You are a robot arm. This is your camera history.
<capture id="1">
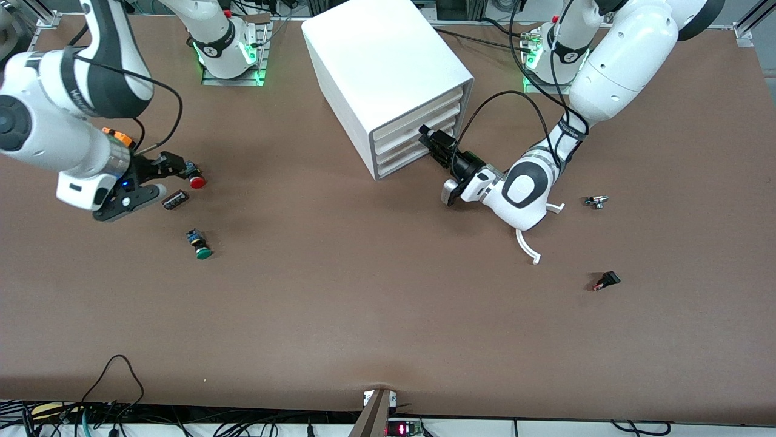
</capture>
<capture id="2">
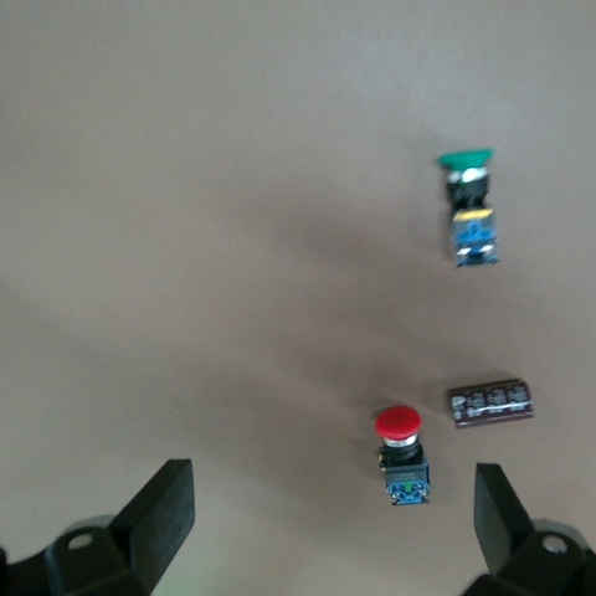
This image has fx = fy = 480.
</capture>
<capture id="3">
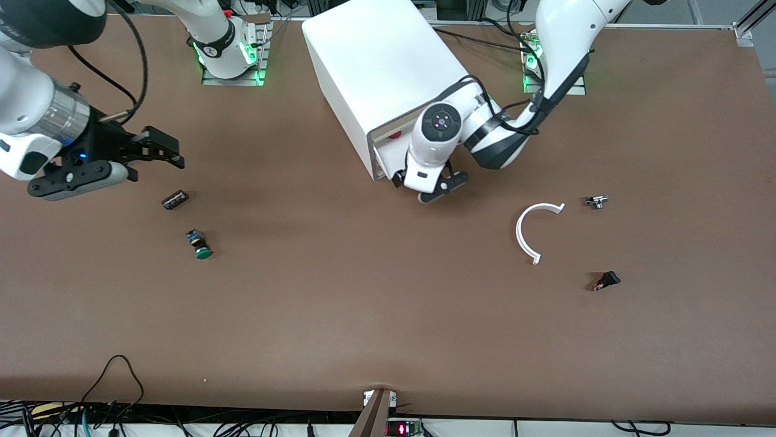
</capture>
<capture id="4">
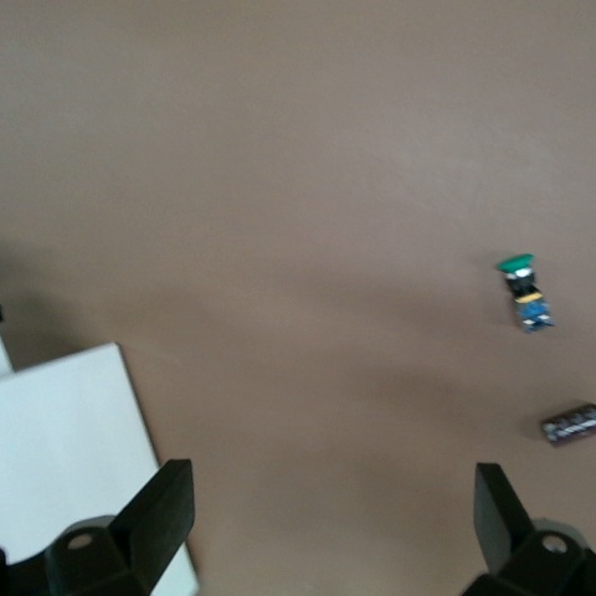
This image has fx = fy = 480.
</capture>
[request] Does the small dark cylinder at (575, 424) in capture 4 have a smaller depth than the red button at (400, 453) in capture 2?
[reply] Nope
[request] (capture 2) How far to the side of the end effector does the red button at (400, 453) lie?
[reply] 0.037 meters right
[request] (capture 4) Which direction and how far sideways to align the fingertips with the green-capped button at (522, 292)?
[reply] 0.173 meters right
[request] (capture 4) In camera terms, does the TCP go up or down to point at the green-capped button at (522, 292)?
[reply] Up
